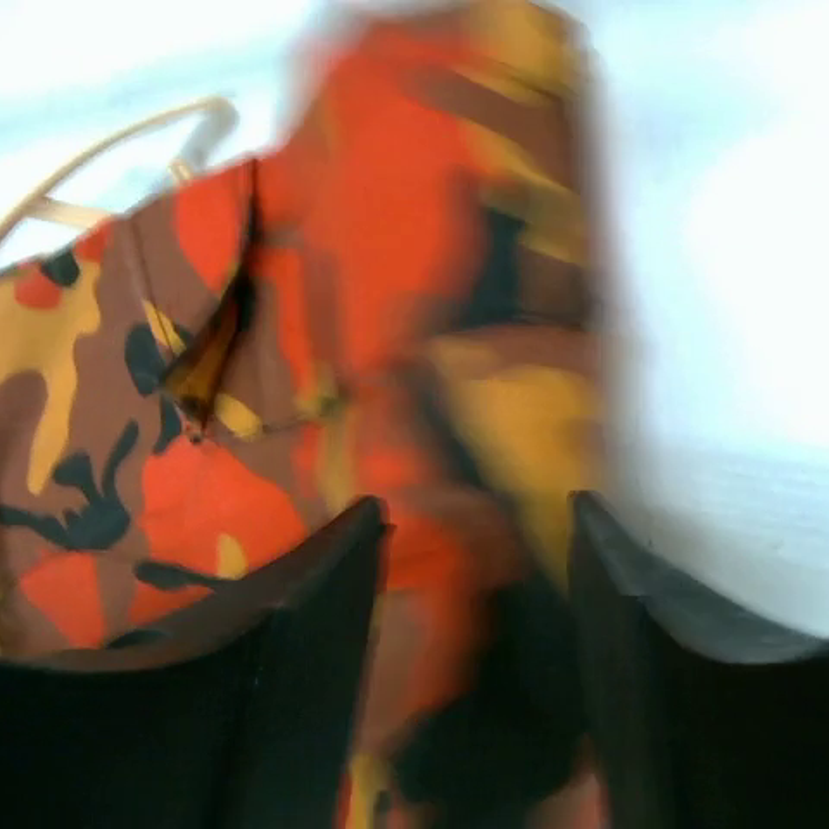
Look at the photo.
[request] how much distance between gripper fingers and the cloth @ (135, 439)
Answer in a sentence.
[reply] The gap from the gripper tips to the cloth is around 0.204 m.
